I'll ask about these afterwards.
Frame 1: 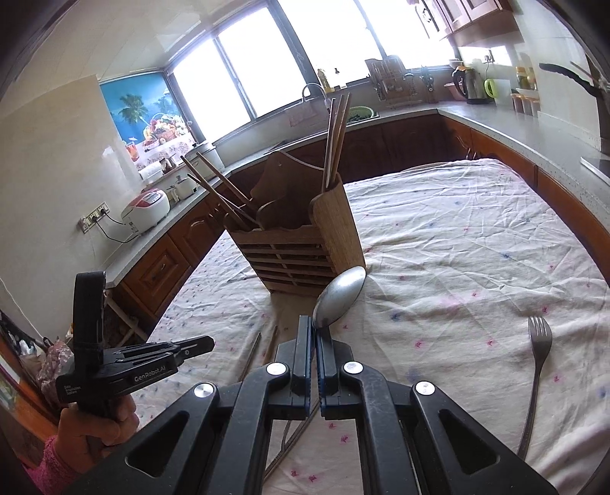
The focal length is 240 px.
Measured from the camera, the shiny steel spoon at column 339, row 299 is 108 mm away.
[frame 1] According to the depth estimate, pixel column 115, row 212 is 1162 mm from the camera.
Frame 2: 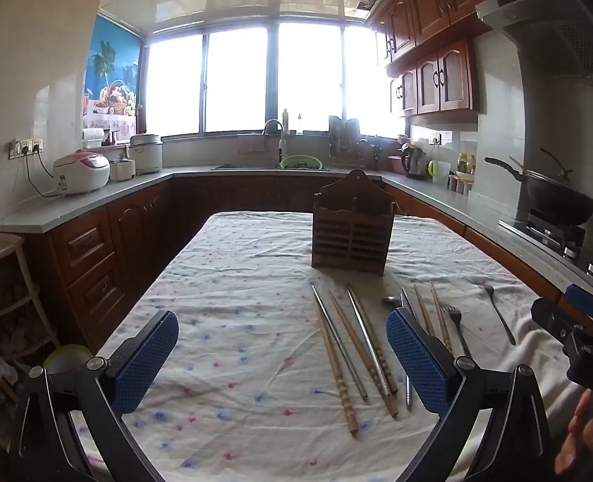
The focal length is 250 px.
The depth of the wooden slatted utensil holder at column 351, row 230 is 443 mm.
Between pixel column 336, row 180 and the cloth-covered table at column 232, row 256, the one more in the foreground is the cloth-covered table at column 232, row 256.
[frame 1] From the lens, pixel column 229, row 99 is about 1812 mm away.
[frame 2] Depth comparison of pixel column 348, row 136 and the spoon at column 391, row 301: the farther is pixel column 348, row 136.
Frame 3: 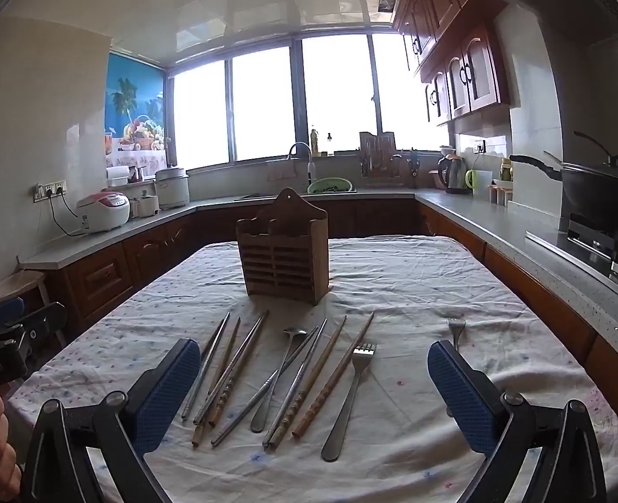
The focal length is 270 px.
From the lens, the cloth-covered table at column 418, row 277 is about 504 mm away.
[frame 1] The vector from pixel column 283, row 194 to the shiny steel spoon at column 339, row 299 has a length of 214 mm.
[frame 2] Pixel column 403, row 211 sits 1270 mm from the camera.
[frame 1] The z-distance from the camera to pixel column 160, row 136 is 1638 mm.
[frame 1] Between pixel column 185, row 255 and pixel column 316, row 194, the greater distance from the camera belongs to pixel column 185, row 255.
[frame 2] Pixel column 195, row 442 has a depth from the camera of 155 mm.
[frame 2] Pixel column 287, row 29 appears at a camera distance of 1786 mm.
